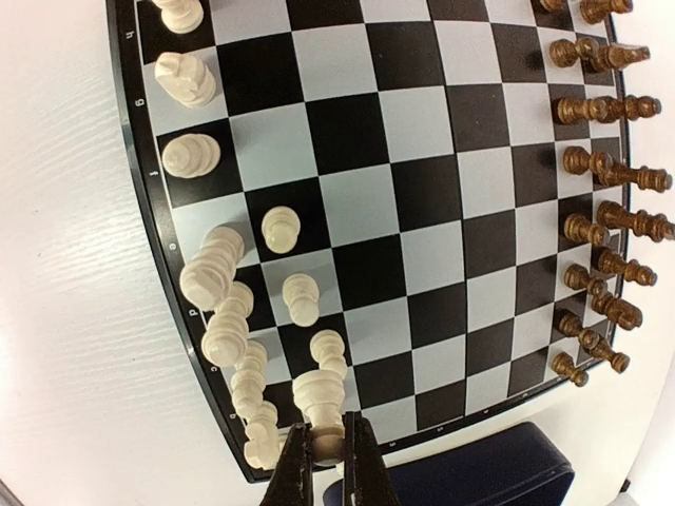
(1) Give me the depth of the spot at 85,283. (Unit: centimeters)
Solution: Around 15.8 cm.
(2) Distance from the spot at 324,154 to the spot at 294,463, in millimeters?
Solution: Around 116 mm.
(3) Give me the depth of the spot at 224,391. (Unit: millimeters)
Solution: Around 170 mm.
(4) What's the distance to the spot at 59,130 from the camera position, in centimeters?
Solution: Around 13.6 cm.
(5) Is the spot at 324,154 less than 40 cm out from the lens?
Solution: Yep.
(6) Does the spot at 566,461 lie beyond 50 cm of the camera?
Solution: Nope.
